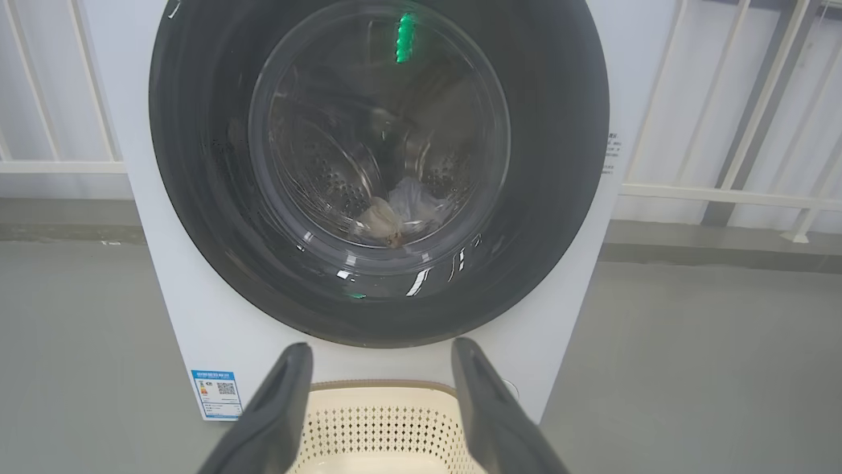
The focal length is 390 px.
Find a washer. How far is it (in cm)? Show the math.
Pixel: (376, 143)
Edges: (139, 210), (610, 210)
Apparent span = 610 - 139 = 471 px
Physical span ~ 57.0 cm
Depth = focal length * physical span / apparent span = 390 * 57.0 / 471 = 47.2 cm
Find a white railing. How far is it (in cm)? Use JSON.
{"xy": [812, 199], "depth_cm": 134.0}
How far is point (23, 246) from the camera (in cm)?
117.4
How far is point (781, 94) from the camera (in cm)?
119.0
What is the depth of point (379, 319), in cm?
49.8
